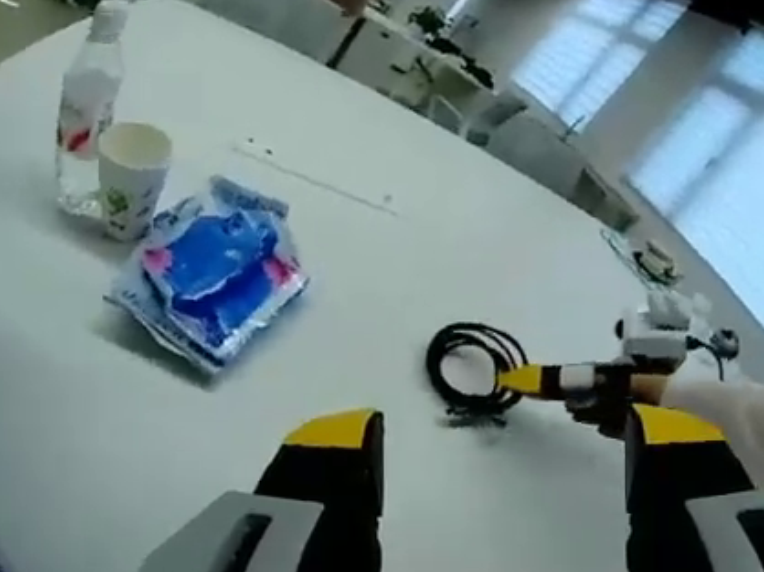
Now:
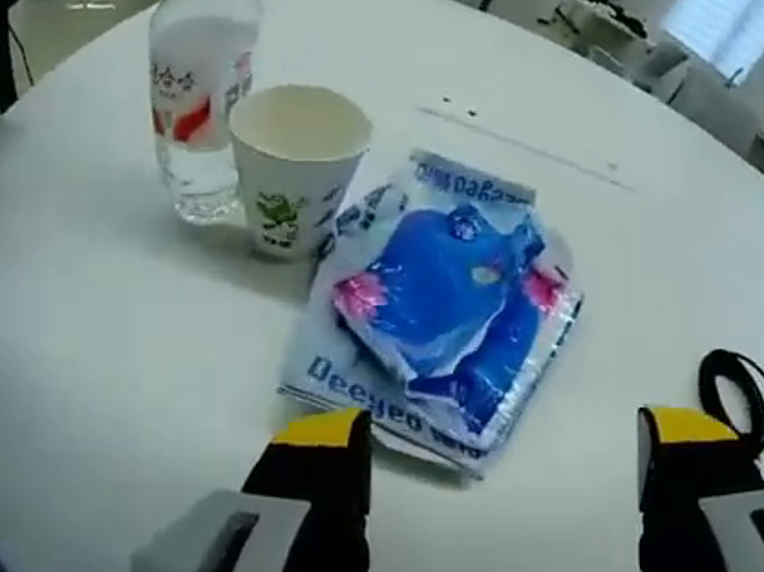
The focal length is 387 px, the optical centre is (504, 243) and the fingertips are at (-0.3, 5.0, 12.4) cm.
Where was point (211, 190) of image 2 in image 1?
[83, 192]
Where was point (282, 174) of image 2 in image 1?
[122, 176]
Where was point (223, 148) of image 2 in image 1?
[94, 160]
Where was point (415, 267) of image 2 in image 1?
[193, 246]
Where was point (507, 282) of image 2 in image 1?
[246, 257]
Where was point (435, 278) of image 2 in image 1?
[203, 252]
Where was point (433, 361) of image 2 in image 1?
[186, 292]
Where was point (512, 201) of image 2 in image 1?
[270, 212]
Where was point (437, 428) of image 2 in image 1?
[193, 340]
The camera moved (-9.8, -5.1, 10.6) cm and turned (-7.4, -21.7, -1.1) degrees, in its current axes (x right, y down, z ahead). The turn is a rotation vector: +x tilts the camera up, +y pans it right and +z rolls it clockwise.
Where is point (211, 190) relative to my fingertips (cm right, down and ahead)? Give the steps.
Match in image 1: (83, 192)
Lens distortion: too large to triangulate
Estimated depth ≈ 16.9 cm
Right of the camera ≈ -16.4 cm
Down from the camera ≈ -2.9 cm
From the fingertips = (right, down, depth) - fingertips = (-16.4, -2.9, 16.9) - (-0.3, 5.0, 12.4) = (-16.1, -7.9, 4.5) cm
Between the fingers? no
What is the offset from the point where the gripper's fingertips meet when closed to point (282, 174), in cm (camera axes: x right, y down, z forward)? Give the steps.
Match in image 1: (122, 176)
Lens distortion: too large to triangulate
Estimated depth ≈ 14.6 cm
Right of the camera ≈ -9.6 cm
Down from the camera ≈ -3.0 cm
From the fingertips = (right, down, depth) - fingertips = (-9.6, -3.0, 14.6) - (-0.3, 5.0, 12.4) = (-9.3, -8.0, 2.2) cm
Between the fingers? no
